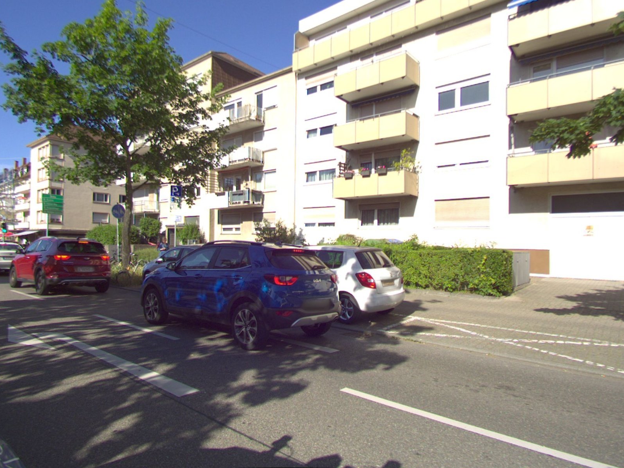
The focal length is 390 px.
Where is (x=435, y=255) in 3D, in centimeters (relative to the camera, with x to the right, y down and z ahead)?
(354, 61, 1150)

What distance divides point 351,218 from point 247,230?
8.68m

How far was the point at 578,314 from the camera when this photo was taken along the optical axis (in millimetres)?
8599

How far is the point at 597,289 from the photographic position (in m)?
12.2

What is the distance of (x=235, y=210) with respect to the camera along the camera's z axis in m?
28.1

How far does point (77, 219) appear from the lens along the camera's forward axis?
167ft

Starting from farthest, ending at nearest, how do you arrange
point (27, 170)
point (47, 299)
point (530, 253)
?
point (27, 170), point (530, 253), point (47, 299)

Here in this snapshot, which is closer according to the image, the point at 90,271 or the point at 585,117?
the point at 585,117

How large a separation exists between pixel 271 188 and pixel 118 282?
14.0 metres

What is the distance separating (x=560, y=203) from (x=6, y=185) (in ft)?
254

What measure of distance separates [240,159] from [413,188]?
39.2 feet

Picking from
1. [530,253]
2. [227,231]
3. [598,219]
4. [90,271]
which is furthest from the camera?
[227,231]

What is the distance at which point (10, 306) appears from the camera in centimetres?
834

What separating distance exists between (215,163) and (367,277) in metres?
11.9

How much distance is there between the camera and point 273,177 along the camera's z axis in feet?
85.6

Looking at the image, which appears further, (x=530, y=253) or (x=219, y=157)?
(x=219, y=157)

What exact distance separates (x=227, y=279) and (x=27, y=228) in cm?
6335

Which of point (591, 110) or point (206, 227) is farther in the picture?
point (206, 227)

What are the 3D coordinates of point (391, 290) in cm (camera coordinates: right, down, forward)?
(156, 108, 780)

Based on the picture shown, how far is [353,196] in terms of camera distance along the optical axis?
2101 centimetres

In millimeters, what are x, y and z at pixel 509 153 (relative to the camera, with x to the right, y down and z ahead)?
(7776, -3103, 15885)

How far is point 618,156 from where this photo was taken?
13.8 meters

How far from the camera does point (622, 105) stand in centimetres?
486
